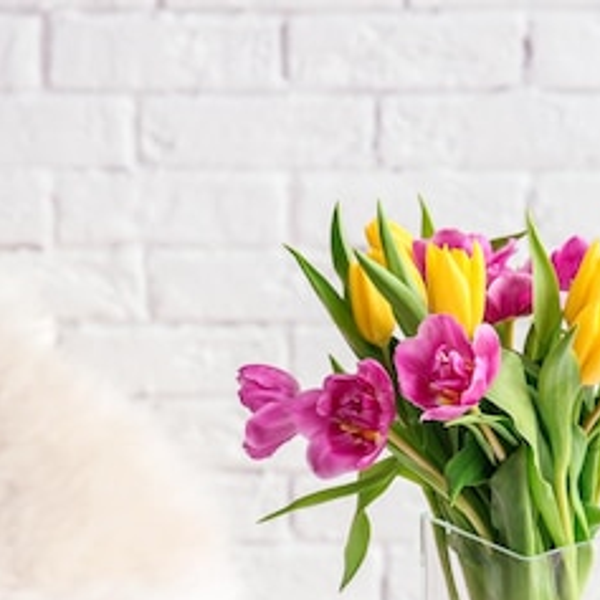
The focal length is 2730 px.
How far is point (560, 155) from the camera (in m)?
2.369
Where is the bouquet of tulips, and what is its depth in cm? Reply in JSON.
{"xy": [502, 451], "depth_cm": 154.0}
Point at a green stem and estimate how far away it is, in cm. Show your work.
Location: (439, 484)
Endpoints: (391, 436), (489, 535)
Span in pixels = sqrt((489 - 391)**2 + (535 - 436)**2) = 139 px
Real span ~ 8.0 cm
Distance from the camera = focal length * real span / span in pixels = 2730 * 8.0 / 139 = 157.1 cm
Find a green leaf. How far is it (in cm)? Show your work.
Location: (543, 300)
Endpoints: (532, 218), (545, 355)
Span in pixels = sqrt((545 - 532)**2 + (355 - 218)**2) = 138 px
Real span ~ 7.7 cm
Distance from the camera = focal length * real span / span in pixels = 2730 * 7.7 / 138 = 152.3 cm
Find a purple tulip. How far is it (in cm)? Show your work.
Location: (348, 418)
Endpoints: (317, 474), (378, 365)
Span in pixels = sqrt((378 - 317)**2 + (474 - 365)**2) = 125 px
Real span ~ 6.8 cm
Distance from the camera = focal length * real span / span in pixels = 2730 * 6.8 / 125 = 148.5 cm
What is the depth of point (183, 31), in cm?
235.5
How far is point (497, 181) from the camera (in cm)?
237.8
